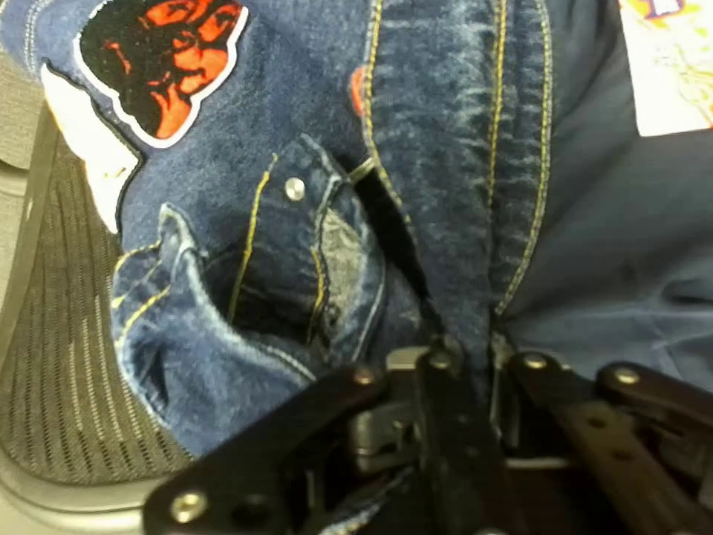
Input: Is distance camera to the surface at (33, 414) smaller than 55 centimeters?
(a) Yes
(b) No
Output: a
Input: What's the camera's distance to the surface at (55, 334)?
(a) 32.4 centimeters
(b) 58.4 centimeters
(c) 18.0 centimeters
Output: a
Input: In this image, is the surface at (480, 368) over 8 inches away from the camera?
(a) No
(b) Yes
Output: a
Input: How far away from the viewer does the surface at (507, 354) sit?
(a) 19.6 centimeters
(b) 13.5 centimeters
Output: b
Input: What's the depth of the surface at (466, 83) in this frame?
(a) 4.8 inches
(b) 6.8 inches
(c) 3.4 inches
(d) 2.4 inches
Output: b
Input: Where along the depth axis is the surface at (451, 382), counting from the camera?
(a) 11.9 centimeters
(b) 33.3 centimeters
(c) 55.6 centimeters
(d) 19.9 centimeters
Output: a
